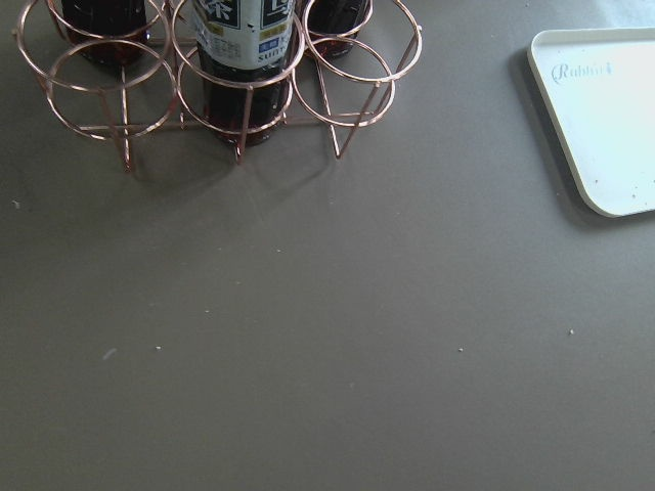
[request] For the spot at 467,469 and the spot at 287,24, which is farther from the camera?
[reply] The spot at 467,469
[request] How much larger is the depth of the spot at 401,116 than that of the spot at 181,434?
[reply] Approx. 0.123 m
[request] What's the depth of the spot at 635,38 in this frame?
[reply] Approx. 0.565 m
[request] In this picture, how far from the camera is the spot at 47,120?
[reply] Approx. 0.381 m
